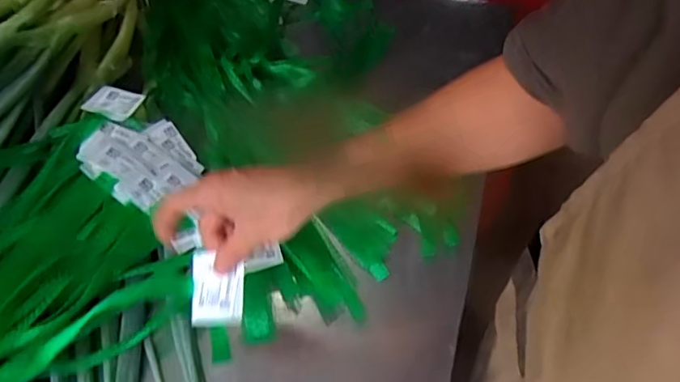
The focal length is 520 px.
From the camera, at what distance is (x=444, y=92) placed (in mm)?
385

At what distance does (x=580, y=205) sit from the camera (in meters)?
0.247

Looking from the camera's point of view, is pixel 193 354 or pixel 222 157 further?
pixel 222 157

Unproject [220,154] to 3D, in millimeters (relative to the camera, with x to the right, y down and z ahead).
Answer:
(-145, -45, 630)

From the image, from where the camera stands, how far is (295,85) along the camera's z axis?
655mm

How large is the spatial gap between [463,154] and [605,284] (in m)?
0.179

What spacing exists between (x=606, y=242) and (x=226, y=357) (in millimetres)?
352

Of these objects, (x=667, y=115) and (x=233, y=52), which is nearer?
(x=667, y=115)

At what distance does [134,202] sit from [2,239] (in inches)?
4.55

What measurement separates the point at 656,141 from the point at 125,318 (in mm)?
419

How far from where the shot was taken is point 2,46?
0.508 meters

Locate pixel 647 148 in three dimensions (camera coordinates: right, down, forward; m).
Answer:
(0.126, -0.017, 0.213)

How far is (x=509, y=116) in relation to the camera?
1.219 ft

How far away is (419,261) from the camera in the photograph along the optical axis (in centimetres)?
54.2

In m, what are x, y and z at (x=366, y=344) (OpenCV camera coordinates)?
(0.025, 0.146, 0.496)

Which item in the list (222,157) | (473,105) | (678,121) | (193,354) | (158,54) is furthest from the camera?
(158,54)

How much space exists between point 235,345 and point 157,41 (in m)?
0.463

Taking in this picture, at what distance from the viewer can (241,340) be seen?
479mm

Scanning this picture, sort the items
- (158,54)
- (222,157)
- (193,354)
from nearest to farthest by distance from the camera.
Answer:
(193,354)
(222,157)
(158,54)

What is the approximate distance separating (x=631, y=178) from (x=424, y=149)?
0.575 ft

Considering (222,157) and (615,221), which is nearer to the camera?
(615,221)

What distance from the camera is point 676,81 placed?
0.773ft

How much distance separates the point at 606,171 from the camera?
0.233 meters
